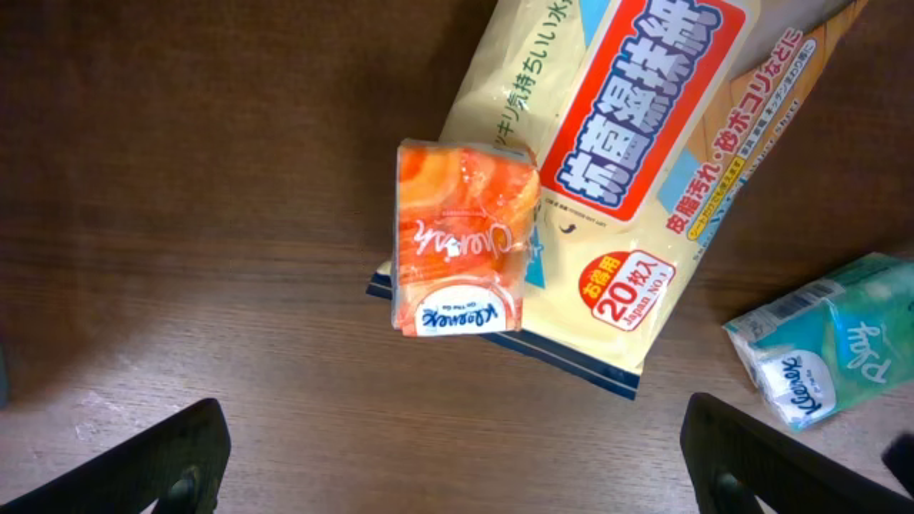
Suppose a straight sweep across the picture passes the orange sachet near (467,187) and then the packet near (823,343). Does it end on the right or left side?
Right
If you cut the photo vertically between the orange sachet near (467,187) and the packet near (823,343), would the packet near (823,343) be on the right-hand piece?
Yes
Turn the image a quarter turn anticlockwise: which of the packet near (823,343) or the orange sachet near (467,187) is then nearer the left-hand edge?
The orange sachet
